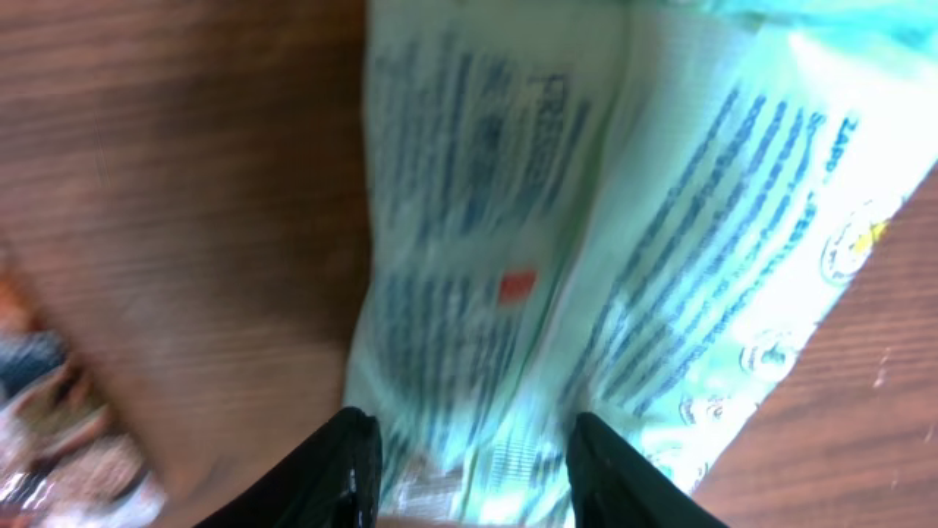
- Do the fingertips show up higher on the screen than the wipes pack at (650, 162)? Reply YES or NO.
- NO
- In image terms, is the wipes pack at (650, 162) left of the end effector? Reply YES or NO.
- NO
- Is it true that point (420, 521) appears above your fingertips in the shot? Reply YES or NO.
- NO
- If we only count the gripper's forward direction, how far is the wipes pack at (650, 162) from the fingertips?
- 1.0 centimeters
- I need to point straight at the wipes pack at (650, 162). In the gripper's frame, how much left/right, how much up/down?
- right: 3.2 centimeters, up: 5.2 centimeters
